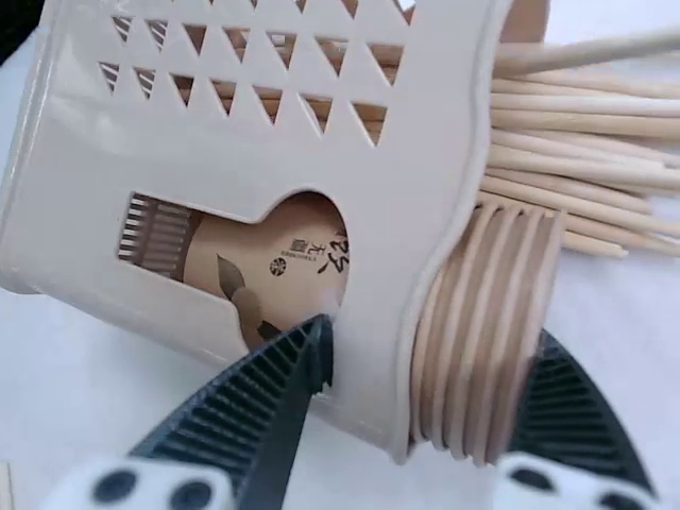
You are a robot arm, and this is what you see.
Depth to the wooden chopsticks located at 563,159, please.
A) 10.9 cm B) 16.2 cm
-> B
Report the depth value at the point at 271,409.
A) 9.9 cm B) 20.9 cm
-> A
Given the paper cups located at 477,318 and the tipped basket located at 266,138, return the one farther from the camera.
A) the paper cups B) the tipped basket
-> B
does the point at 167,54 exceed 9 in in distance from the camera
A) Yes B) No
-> B
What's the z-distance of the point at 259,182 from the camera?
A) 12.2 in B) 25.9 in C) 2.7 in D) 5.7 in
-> D
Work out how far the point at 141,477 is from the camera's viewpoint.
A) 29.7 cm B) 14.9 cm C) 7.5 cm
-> C
